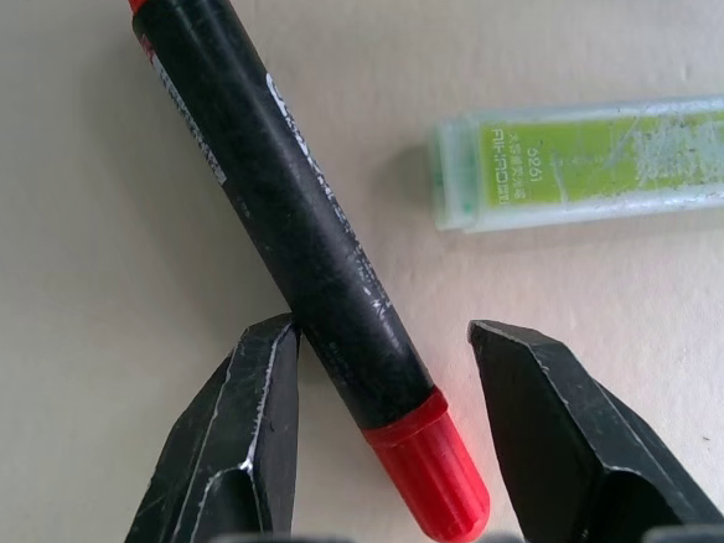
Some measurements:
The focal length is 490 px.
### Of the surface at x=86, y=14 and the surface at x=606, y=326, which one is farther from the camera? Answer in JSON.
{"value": "surface at x=606, y=326"}

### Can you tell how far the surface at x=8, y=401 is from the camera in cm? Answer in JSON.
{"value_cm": 9.6}

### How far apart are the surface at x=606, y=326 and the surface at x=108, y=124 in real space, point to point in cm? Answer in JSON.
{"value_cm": 12.1}

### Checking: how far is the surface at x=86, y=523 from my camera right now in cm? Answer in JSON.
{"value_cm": 9.9}

